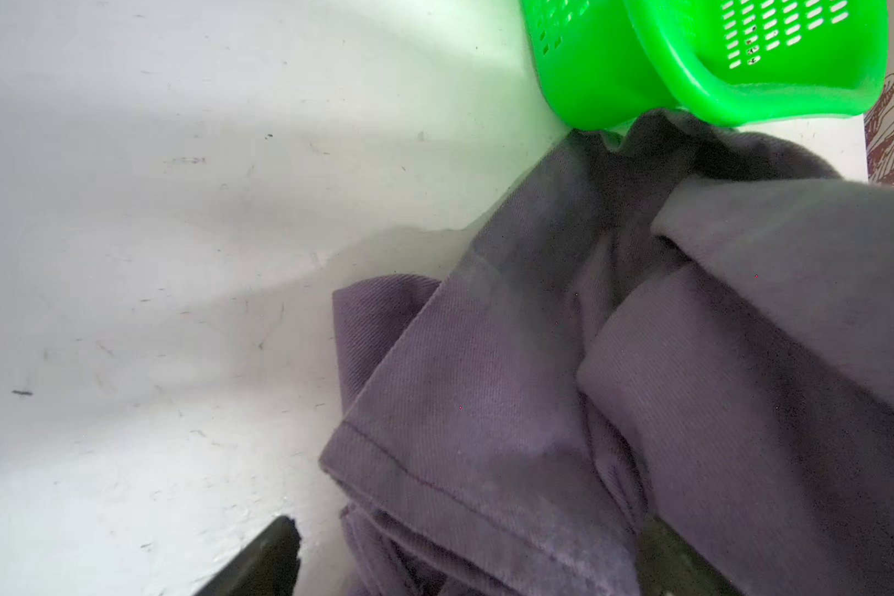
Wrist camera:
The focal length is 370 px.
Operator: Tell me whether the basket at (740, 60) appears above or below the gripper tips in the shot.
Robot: above
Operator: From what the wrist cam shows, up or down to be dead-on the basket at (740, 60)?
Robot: up
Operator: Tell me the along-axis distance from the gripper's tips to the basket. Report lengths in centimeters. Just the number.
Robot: 29.3
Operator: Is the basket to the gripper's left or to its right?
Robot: right
